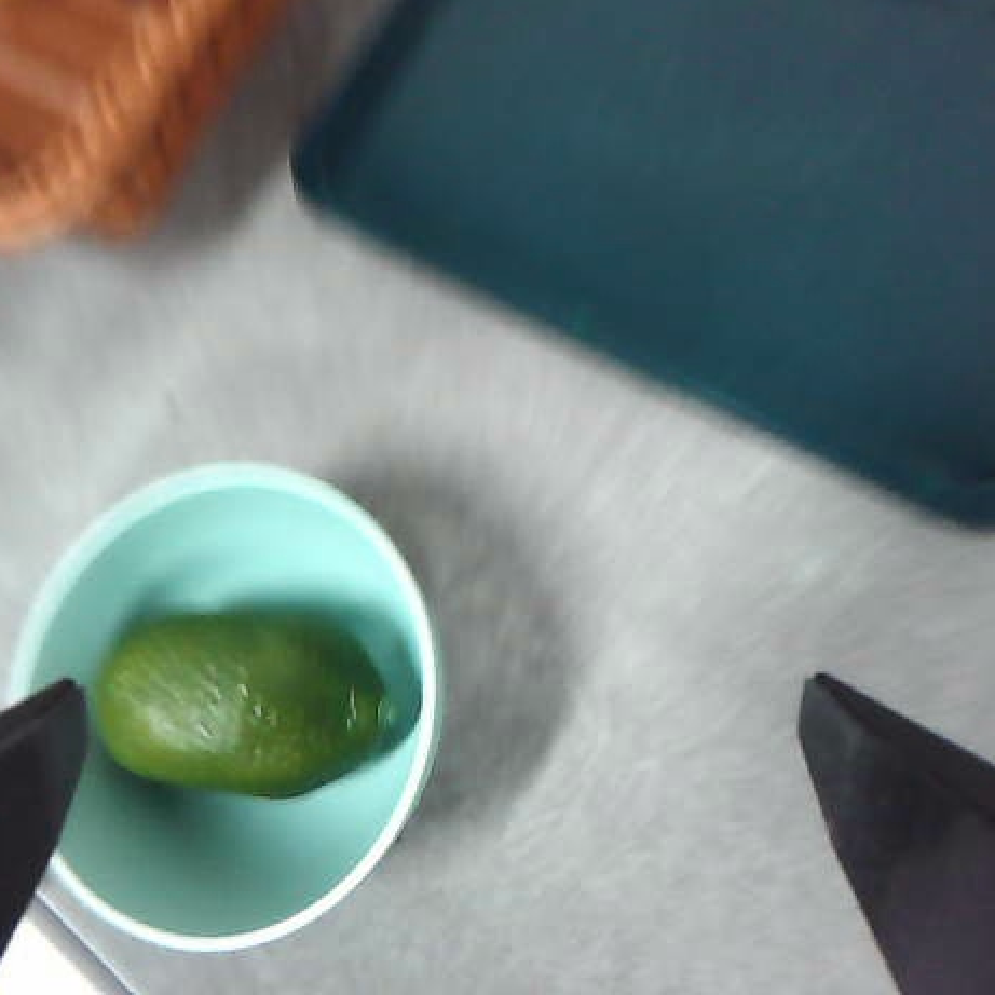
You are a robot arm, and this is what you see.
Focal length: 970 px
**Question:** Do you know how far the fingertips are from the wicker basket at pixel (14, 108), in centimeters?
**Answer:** 36.2cm

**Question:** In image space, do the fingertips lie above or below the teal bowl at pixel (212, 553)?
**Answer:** below

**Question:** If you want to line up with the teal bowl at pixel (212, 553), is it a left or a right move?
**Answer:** left

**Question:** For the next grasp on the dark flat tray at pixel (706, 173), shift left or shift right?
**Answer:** right

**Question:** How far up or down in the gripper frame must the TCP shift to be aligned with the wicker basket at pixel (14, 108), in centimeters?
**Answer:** 6.7cm up

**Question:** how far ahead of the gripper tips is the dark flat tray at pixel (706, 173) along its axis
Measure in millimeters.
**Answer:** 209mm

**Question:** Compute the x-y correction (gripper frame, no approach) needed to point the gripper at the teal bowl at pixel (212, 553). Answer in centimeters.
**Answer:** 6.9cm to the left and 5.5cm down

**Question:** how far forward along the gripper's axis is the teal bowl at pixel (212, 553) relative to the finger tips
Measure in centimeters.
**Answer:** 15.8cm

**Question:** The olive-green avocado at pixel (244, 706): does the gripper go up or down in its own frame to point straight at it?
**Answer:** down

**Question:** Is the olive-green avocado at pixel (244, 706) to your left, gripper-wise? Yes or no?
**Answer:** yes

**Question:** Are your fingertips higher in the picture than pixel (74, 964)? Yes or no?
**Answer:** yes

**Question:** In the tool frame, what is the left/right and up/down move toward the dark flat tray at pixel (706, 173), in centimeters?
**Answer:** 8.1cm to the right and 5.0cm up

